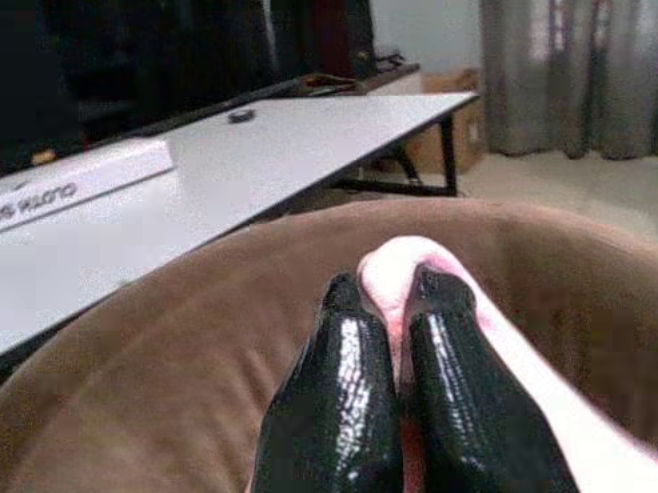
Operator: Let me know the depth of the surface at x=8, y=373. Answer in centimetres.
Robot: 52 cm
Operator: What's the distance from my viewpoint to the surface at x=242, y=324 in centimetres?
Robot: 56 cm
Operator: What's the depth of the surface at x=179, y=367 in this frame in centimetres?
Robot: 52 cm
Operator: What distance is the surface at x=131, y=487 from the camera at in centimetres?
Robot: 46 cm
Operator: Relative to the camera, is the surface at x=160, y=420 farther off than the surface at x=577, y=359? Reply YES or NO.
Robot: NO
